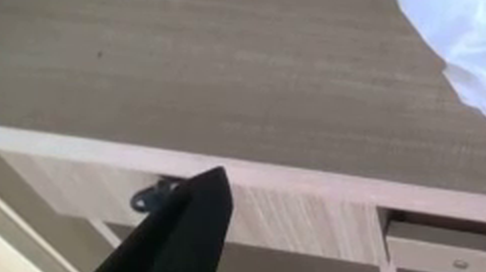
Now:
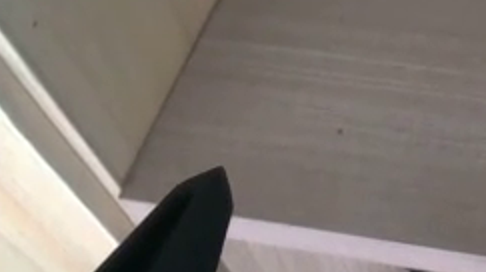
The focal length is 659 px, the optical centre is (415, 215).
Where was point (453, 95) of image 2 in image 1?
[207, 23]
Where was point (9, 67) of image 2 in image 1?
out of view
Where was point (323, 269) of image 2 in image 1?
[106, 185]
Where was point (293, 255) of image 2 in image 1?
[75, 171]
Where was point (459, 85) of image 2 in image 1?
[215, 15]
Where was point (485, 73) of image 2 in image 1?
[240, 4]
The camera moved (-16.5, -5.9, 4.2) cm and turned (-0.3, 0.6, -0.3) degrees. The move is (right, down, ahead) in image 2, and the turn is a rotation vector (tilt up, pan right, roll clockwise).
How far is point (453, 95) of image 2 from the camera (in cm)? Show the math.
Match in image 1: (207, 23)
Lens distortion: small
Corrected for the turn = (207, 23) rotated by (0.3, -0.6, 0.3) degrees = (200, 17)
Parallax in x = 200 - 453 = -253 px
Pixels from centre = 200 - 415 = -215 px
Depth = (focal length * move right - pixels from centre * move ahead) / parallax = (659 * (-16.5) - (-215) * 4.2) / (-253) = (-10873.5 - (-903)) / (-253) = -9970.5 / (-253) = 39.4 cm
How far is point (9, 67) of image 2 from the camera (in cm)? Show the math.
Match in image 1: out of view, so can't triangulate
Depth ~ 28.2 cm
